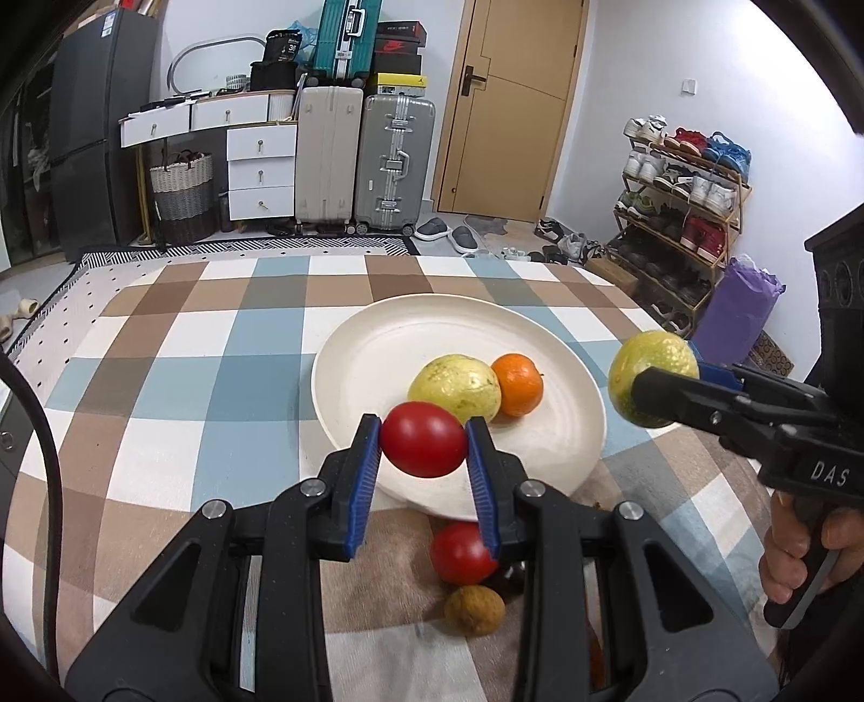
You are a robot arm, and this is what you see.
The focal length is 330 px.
Find the depth of the orange located at (520, 381). I need it in cm. -> about 19.8 centimetres
Find the depth of the shoe rack located at (694, 210). I need it in cm. -> about 102.6 centimetres
Find the depth of the red tomato located at (421, 437). I need it in cm. -> about 10.7 centimetres
Find the depth of the cream plate located at (364, 369). I need it in cm. -> about 23.3 centimetres
